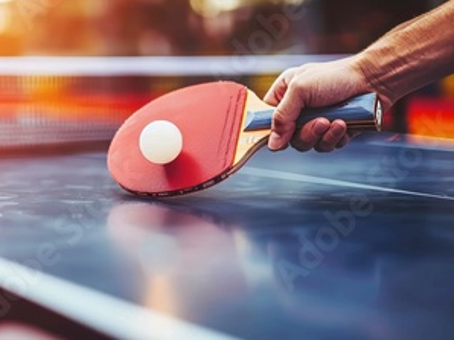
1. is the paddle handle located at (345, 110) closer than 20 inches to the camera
No
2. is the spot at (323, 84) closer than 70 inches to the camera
Yes
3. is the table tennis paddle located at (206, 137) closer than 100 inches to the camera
Yes
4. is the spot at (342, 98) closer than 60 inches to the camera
Yes
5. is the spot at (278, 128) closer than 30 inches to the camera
No
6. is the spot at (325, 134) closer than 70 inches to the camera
Yes
